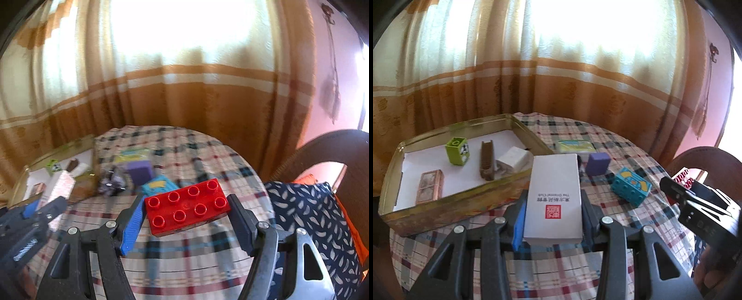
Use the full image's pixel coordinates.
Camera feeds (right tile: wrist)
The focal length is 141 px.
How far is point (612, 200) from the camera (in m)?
0.210
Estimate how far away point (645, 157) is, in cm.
31.1
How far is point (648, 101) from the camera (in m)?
0.433
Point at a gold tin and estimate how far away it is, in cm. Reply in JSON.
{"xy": [449, 203], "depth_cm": 11.9}
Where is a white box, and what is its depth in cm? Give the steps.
Location: (554, 198)
Opposite edges: (527, 201), (581, 199)
Size in the image = sqrt((581 - 527)^2 + (201 - 199)^2) = 54 px
True size: about 4.0 cm
Distance = focal length * true size / size in the image = 141 * 4.0 / 54 = 10.4 cm
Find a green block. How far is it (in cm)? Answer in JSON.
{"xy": [457, 154], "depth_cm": 19.9}
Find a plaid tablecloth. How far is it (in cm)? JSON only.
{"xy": [557, 272], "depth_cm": 11.8}
